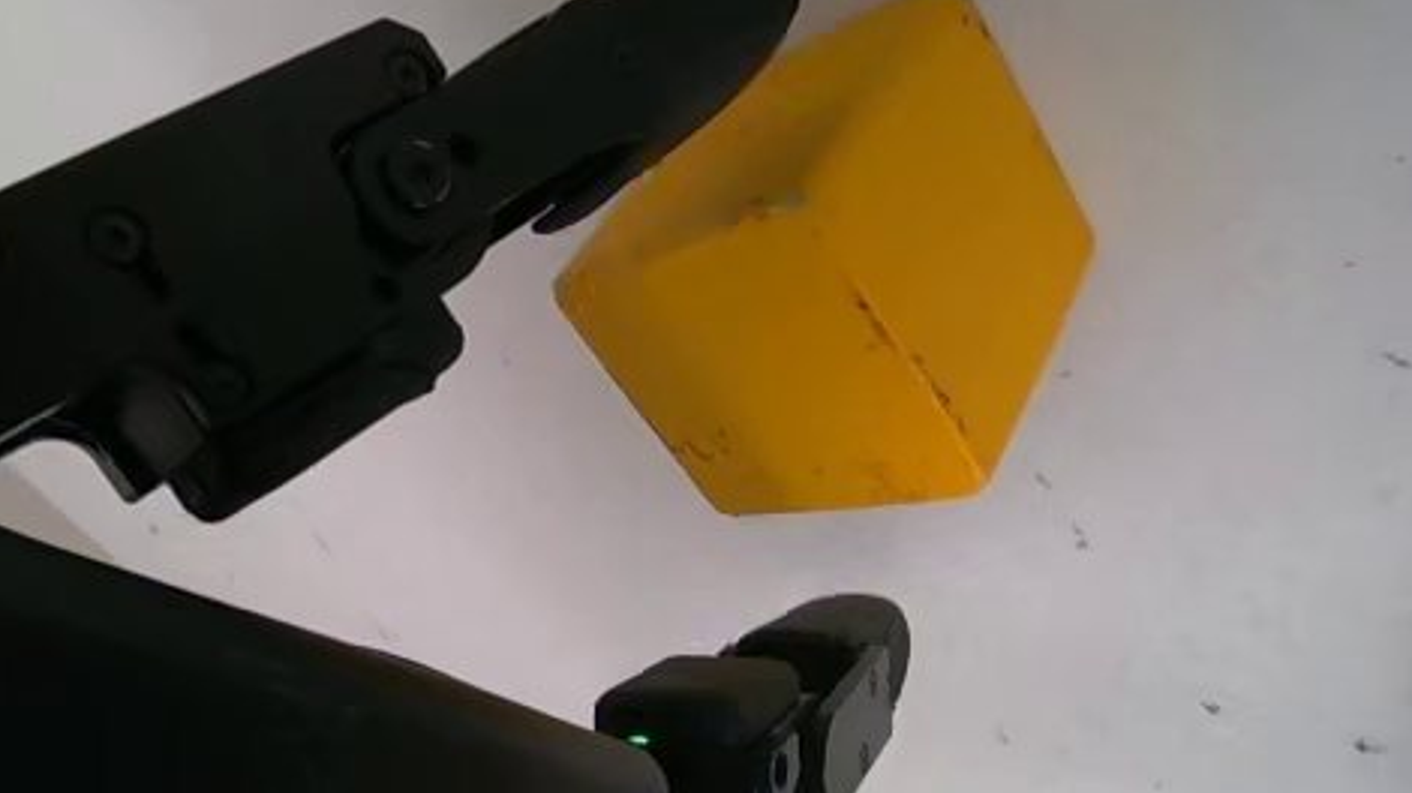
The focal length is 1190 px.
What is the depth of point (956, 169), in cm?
14.8
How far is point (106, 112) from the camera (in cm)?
29.7
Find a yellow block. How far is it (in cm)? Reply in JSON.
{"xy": [830, 298], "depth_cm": 13.7}
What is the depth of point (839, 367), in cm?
14.4
